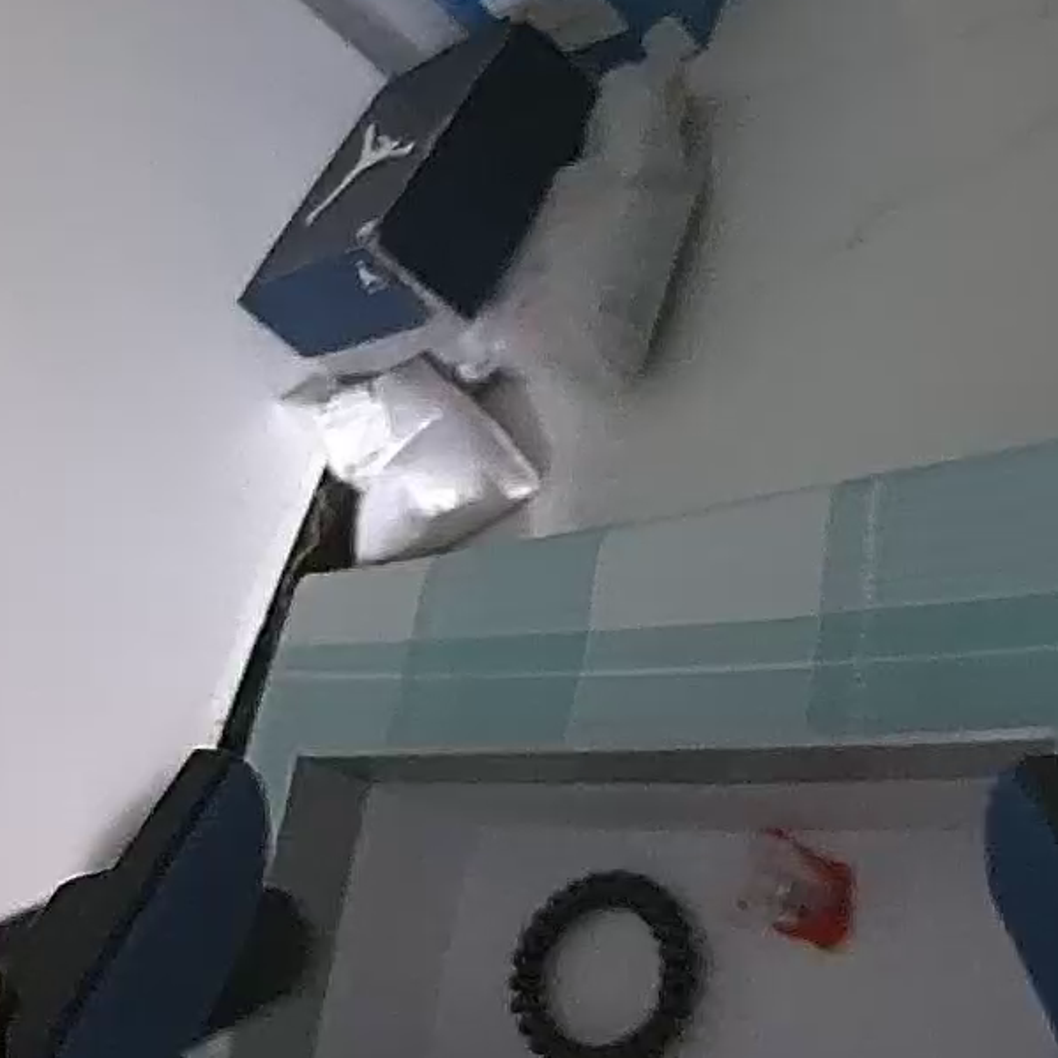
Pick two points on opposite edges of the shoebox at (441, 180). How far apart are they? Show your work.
Actual size ~ 40.8 cm
Opposite edges: (318, 360), (542, 34)
Size in pixels = sqrt((542 - 318)**2 + (360 - 34)**2) = 396 px
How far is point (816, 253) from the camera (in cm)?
97.5
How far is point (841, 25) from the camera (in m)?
1.134
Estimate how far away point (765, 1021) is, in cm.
20.9
